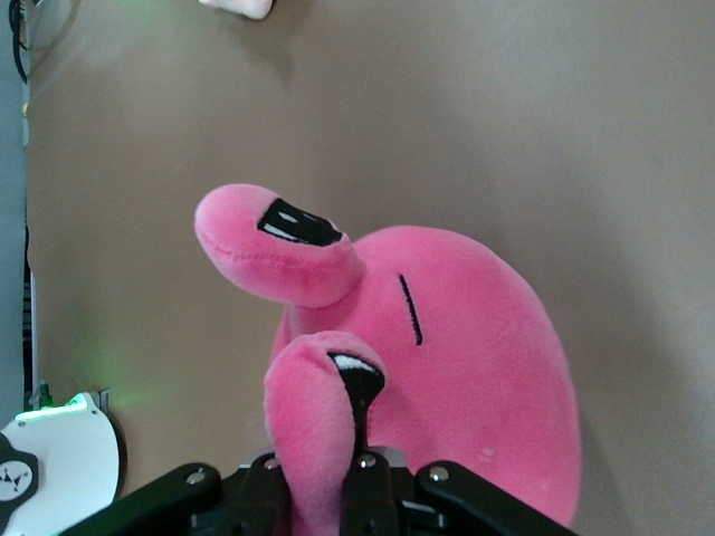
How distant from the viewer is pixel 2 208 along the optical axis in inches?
31.28

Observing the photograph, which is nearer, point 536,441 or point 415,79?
point 536,441

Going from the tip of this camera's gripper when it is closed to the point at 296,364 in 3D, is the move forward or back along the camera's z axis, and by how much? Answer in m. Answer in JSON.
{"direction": "back", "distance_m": 0.036}

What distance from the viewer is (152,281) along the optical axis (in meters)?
0.568

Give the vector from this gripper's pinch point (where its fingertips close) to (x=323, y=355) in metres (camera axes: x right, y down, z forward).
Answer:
(0.000, -0.034, -0.032)

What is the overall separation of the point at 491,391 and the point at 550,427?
2.6cm

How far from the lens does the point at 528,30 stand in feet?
1.152

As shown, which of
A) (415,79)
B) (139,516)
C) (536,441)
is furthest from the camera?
(415,79)

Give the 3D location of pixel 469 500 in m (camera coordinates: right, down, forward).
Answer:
(0.025, 0.053, 0.098)

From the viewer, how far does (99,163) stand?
0.684 m

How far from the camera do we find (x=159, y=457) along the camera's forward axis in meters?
0.516

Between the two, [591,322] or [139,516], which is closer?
[139,516]

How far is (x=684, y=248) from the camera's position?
0.278 meters

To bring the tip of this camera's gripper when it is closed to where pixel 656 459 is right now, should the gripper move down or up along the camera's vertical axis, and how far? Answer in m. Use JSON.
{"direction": "down", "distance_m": 0.060}

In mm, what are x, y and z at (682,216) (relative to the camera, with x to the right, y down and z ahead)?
(211, -35, 281)

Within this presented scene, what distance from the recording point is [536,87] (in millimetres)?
341

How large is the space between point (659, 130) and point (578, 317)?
140 mm

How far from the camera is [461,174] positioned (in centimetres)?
36.5

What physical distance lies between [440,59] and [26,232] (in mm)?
832

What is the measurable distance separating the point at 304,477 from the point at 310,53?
47.1cm

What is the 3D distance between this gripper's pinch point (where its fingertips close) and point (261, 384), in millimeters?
303

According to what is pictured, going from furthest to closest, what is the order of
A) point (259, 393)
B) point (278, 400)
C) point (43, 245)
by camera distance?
point (43, 245)
point (259, 393)
point (278, 400)

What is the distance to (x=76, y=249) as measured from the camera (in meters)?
0.686

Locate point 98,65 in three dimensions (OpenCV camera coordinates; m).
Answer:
(-0.447, -0.350, 0.731)

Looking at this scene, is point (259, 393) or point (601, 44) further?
point (259, 393)

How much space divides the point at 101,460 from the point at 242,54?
53.4 cm

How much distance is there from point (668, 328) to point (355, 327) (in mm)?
217
